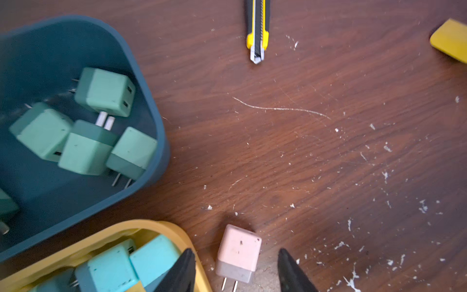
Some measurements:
<question>If I want a cropped picture showing the pink plug at (240, 243) without the mint green plug at (106, 89), should I cut from the left or right side? Return JSON.</question>
<answer>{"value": "left"}</answer>
<question>If the gripper drifted off the pink plug at (240, 243) and ended up over the mint green plug at (106, 89), which way did it drift, left or right? Return JSON.</question>
<answer>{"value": "left"}</answer>
